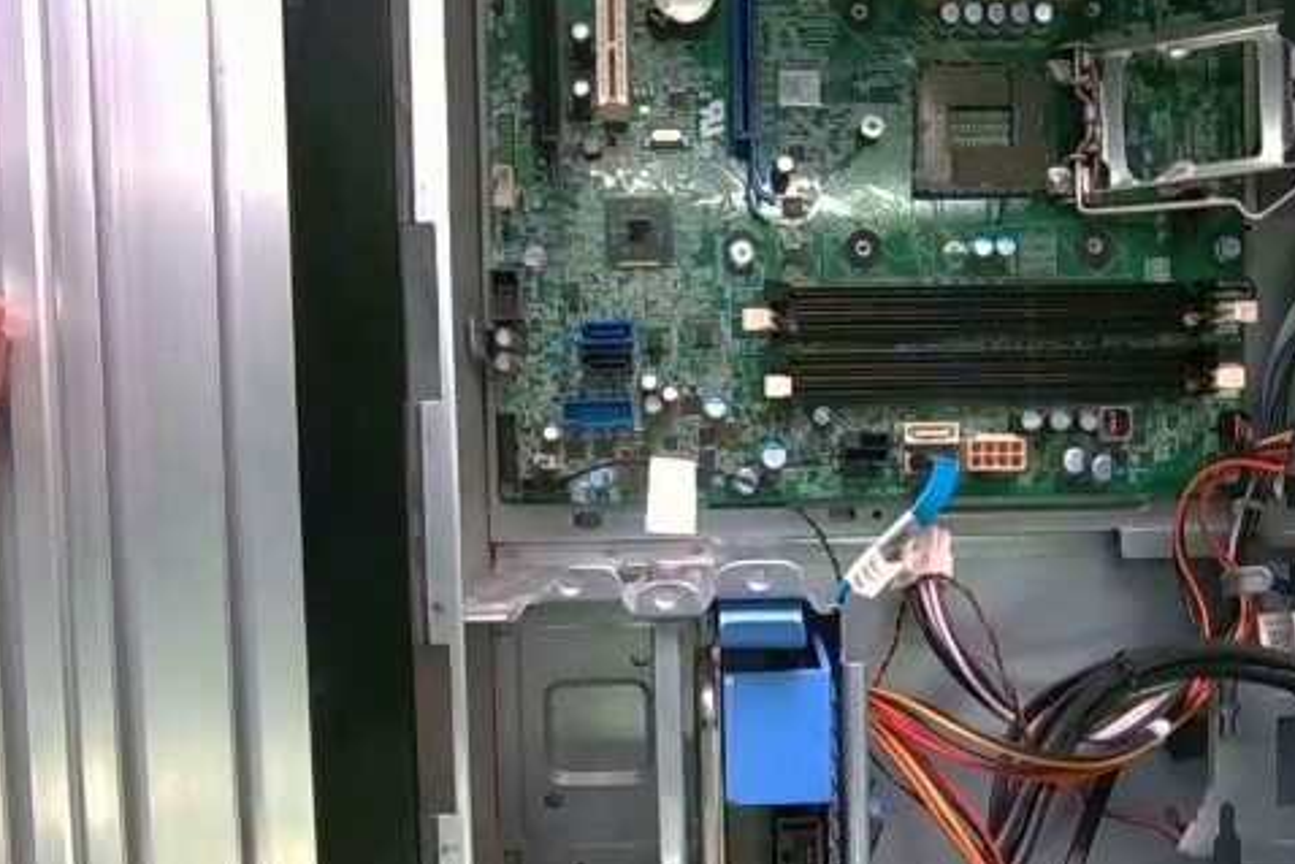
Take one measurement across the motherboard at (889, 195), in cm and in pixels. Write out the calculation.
Actual size ≈ 23.5 cm
Edges: (486, 195), (1234, 195)
Apparent size = 1234 - 486 = 748 px
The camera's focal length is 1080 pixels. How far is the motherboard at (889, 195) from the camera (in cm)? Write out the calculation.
Depth = focal length · actual size / apparent size = 1080 · 23.5 / 748 = 33.9 cm
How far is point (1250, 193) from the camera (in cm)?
33.5
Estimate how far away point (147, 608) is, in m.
0.36
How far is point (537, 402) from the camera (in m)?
0.34
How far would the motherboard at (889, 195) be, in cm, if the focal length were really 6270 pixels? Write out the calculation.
Depth = focal length · actual size / apparent size = 6270 · 23.5 / 748 = 197.0 cm
